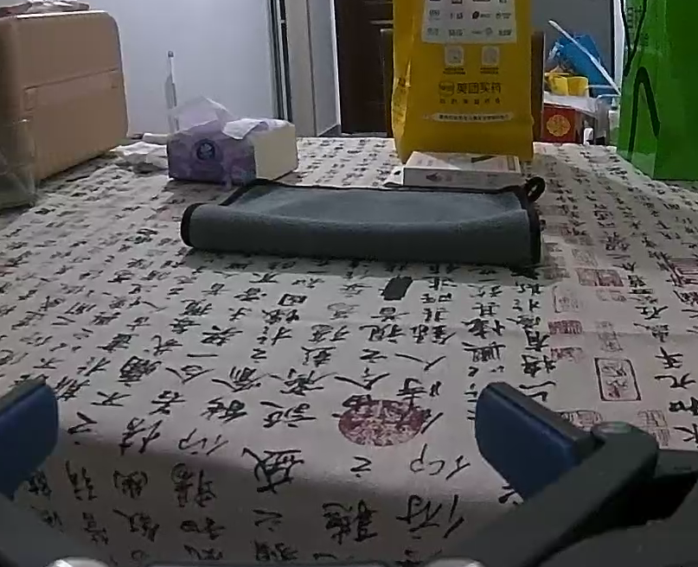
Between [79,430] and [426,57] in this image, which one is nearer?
[79,430]

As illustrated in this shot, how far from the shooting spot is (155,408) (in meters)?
0.316

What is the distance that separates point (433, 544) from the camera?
25.4 centimetres

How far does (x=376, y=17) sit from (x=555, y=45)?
7.462 feet

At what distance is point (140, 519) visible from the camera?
29.3 cm

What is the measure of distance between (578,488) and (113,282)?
0.452m

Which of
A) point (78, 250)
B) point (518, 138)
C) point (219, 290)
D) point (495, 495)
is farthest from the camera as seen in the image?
point (518, 138)

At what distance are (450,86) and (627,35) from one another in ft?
0.913

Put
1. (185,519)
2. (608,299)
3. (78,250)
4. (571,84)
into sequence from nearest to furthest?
(185,519) < (608,299) < (78,250) < (571,84)

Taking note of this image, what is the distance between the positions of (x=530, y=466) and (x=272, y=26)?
13.135 ft

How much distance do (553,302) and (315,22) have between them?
14.855 feet

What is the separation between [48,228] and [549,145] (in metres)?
0.699

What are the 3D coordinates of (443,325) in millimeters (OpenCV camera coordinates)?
(58, 26, 396)

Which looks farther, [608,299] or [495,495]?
[608,299]

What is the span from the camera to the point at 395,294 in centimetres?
44.4

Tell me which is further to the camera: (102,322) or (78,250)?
(78,250)

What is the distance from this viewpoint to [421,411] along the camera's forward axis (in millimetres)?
313

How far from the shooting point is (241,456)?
0.279 metres

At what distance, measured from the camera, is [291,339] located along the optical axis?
387 millimetres

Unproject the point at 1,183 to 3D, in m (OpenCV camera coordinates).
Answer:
(-0.413, -0.116, 0.681)

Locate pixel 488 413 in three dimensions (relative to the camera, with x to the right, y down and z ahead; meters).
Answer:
(0.030, 0.027, 0.132)

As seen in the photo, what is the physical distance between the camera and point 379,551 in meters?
0.260

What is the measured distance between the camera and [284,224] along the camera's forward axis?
20.07 inches
